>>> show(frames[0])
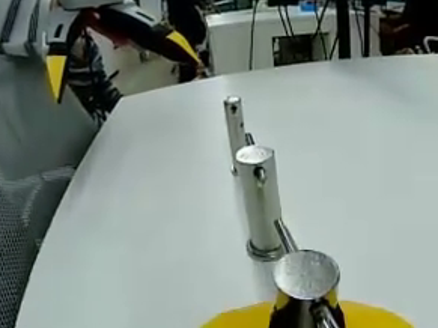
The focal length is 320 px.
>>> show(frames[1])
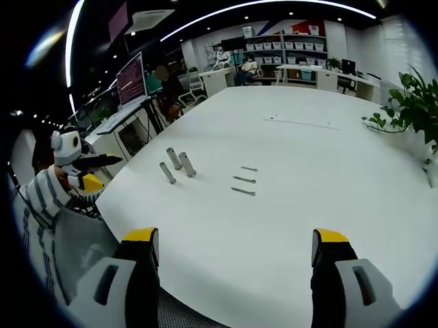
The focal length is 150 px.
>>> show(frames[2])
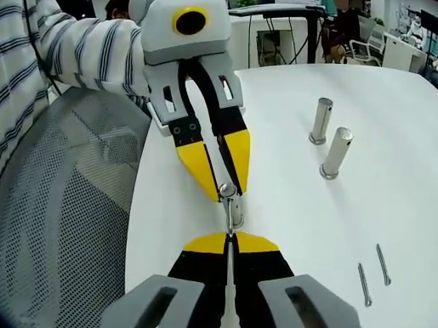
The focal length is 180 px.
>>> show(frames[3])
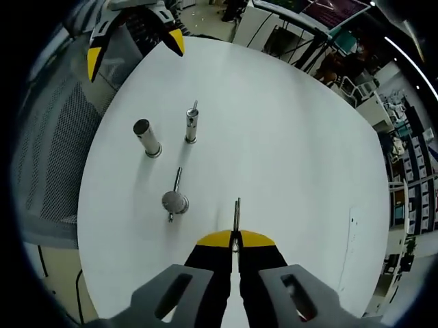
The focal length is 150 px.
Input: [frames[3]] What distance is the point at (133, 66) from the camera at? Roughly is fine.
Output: approximately 0.22 m
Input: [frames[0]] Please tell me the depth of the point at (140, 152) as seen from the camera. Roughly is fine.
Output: approximately 0.35 m
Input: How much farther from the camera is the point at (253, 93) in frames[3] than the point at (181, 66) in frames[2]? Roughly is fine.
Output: 0.12 m
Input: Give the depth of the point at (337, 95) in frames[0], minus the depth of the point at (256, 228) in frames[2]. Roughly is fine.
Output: 0.23 m
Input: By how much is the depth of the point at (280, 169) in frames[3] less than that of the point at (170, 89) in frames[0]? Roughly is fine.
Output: 0.34 m
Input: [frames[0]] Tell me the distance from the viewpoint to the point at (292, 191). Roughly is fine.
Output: approximately 0.23 m
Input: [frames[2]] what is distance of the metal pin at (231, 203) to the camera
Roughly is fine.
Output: approximately 0.14 m
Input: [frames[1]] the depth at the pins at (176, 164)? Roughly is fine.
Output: approximately 0.38 m
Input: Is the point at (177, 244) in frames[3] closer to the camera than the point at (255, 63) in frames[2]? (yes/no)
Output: yes
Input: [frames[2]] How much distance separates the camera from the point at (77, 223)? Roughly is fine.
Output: approximately 0.17 m
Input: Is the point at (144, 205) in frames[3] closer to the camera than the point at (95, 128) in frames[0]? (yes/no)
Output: yes
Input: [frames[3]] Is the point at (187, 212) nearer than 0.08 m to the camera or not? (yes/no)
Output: no
